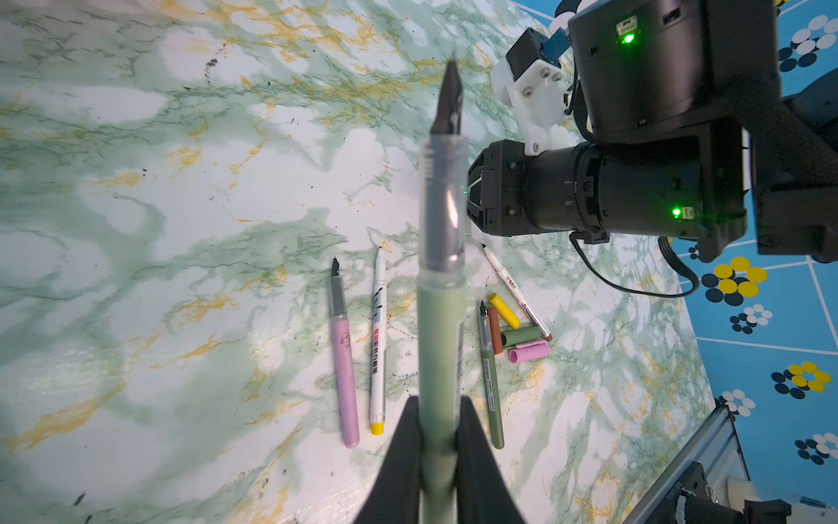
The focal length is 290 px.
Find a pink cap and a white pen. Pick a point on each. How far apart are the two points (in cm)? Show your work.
Pink cap: at (534, 350), depth ≈ 31.2 cm
White pen: at (490, 255), depth ≈ 32.0 cm
Offset in the image plane ≈ 10.4 cm
Depth offset = 32.0 - 31.2 = 0.8 cm
Straight-line distance = √(offset in the image plane² + depth offset²) = √(10.4² + 0.8²) = 10.4 cm
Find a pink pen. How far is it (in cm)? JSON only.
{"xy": [341, 348], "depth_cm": 20.7}
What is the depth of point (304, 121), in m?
0.240
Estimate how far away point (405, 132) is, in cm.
29.7
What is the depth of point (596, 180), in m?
0.178
